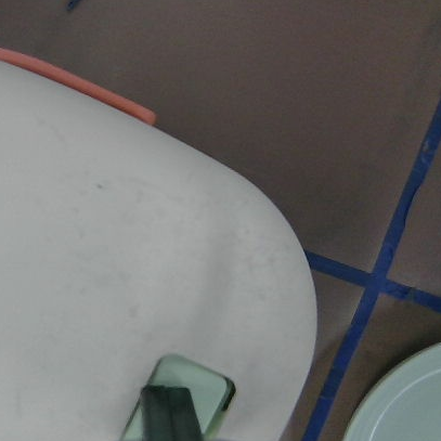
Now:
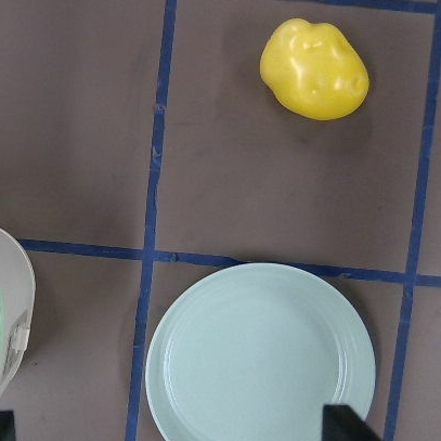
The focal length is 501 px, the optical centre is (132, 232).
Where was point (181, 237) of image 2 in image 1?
[427, 271]
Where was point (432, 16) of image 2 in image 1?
out of view
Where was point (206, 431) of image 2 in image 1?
out of view
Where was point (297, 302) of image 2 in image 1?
out of view
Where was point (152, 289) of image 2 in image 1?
[366, 329]
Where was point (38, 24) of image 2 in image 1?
out of view
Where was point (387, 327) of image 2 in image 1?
out of view
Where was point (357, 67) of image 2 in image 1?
out of view
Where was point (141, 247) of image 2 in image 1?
[369, 270]
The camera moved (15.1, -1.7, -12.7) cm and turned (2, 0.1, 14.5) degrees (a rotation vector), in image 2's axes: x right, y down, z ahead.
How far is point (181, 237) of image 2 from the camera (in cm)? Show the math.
Match in image 1: (427, 271)
Lens distortion: small
Corrected for the turn = (427, 271) rotated by (-2, -0.1, -14.5) degrees = (429, 213)
Disparity in x = 429 - 181 = 248 px
Pixels from centre = 429 - 132 = 297 px
Depth = (focal length · move right - pixels from centre · move ahead) / disparity = (501 · 15.1 - 297 · (-12.7)) / 248 = (7565.1 - (-3771.9)) / 248 = 11337 / 248 = 45.7 cm
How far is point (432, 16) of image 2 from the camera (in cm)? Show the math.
Match in image 1: out of view, so can't triangulate
Estimated depth ≈ 44.0 cm
